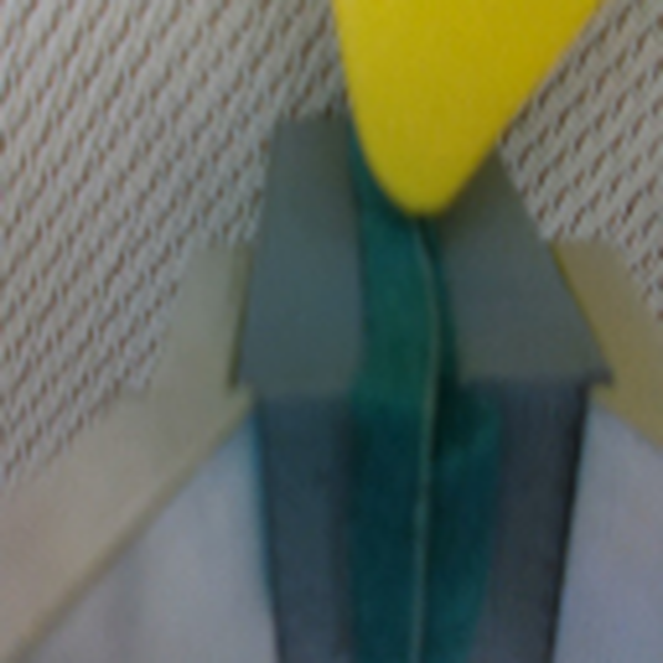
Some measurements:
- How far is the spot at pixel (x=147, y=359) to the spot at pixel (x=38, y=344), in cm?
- 1.7 centimeters
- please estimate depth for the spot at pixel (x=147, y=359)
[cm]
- 10.6 centimeters
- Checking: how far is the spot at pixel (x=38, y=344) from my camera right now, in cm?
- 10.4 centimeters
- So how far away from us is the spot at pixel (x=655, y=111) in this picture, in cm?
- 9.2 centimeters
